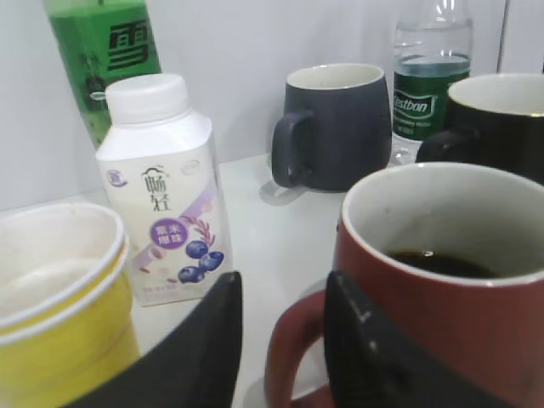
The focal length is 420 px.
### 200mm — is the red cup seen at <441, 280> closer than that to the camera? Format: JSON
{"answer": true}

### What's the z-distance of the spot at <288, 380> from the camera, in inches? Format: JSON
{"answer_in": 4.8}

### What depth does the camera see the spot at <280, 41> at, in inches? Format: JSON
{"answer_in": 13.7}

